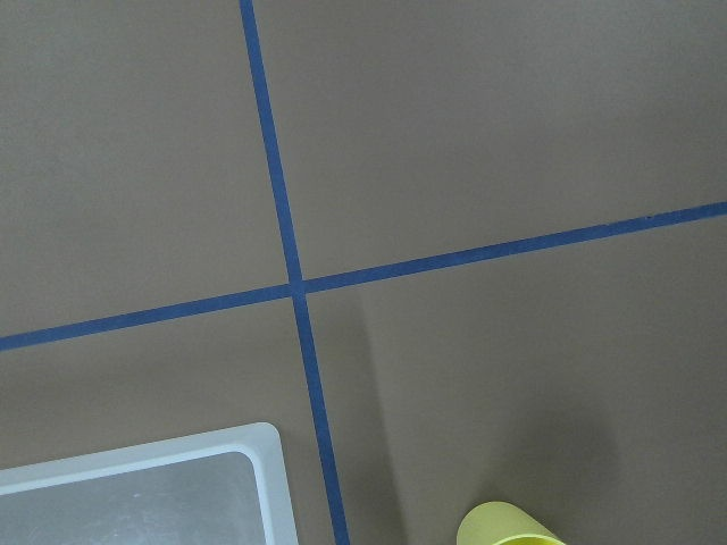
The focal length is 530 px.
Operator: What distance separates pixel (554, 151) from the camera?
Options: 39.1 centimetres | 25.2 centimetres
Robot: 39.1 centimetres
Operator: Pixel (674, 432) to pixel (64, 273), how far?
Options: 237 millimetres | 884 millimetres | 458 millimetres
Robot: 458 millimetres
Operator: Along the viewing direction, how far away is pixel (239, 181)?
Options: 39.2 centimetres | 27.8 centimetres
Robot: 39.2 centimetres
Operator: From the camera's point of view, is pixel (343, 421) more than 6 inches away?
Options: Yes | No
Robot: Yes
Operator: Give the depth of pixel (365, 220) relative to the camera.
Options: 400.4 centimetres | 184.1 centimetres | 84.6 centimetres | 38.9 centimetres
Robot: 38.9 centimetres
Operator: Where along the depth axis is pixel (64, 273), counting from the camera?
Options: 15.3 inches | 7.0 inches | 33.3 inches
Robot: 15.3 inches
